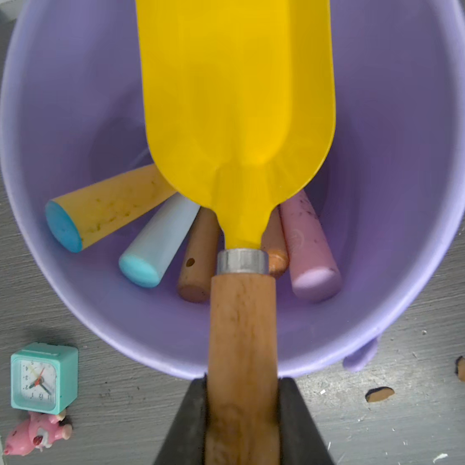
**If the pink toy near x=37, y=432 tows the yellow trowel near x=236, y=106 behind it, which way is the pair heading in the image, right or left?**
left

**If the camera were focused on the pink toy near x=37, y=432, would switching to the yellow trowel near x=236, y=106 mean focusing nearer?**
yes

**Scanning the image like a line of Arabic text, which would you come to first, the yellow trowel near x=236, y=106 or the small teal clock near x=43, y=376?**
the yellow trowel

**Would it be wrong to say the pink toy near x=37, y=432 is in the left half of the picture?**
no

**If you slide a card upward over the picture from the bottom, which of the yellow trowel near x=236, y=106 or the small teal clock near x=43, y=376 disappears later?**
the yellow trowel

